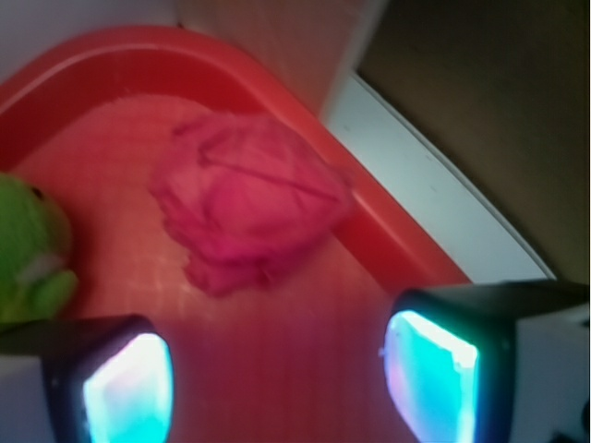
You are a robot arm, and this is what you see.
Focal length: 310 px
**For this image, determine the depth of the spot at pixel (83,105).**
10.4 centimetres or so.

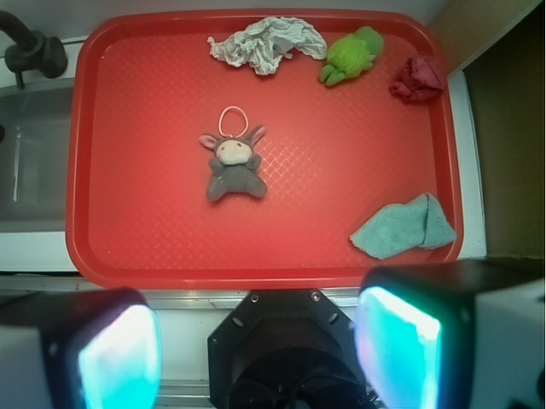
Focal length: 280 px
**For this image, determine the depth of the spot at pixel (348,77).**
30.0 centimetres or so.

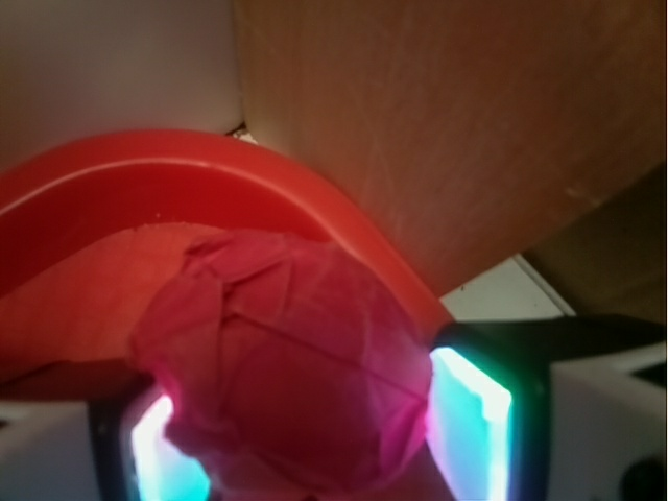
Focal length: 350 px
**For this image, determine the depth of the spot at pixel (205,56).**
8.4 centimetres or so.

